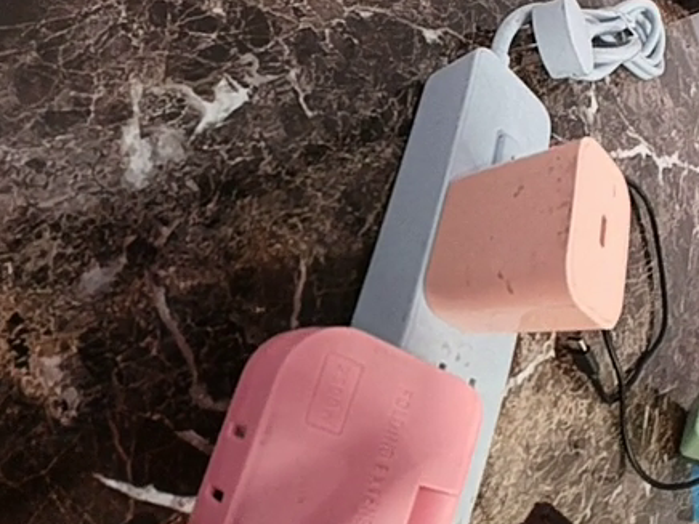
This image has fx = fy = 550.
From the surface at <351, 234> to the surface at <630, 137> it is 233 millimetres.
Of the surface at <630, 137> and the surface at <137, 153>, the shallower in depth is the surface at <137, 153>.
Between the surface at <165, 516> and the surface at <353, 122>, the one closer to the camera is the surface at <165, 516>.
